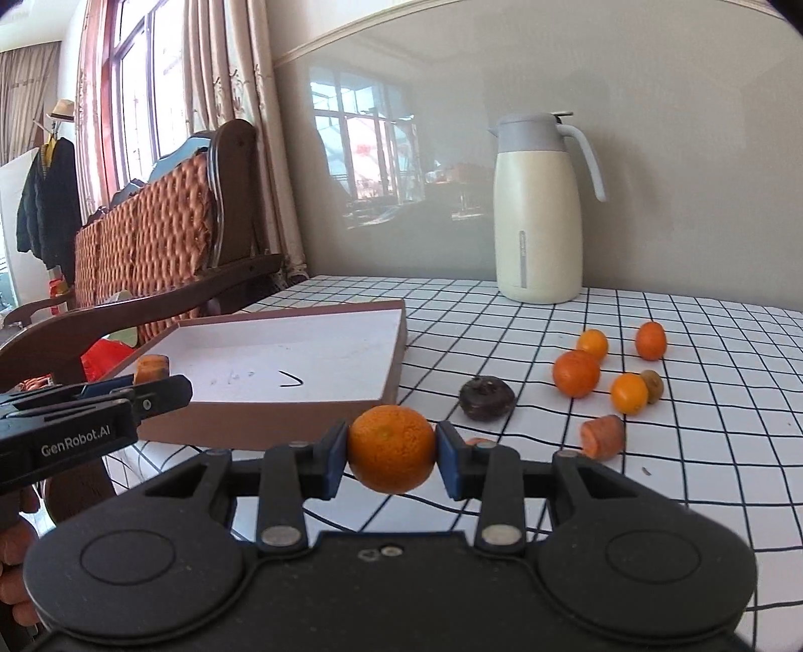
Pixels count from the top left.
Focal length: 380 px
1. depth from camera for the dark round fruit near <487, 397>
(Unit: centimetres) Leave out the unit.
27.0
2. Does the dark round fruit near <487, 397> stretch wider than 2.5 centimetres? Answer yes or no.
Yes
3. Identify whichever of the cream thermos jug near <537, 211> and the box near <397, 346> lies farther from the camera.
cream thermos jug
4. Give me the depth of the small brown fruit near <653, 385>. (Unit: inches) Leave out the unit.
9.7
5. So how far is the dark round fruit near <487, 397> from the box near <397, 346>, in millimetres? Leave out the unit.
99
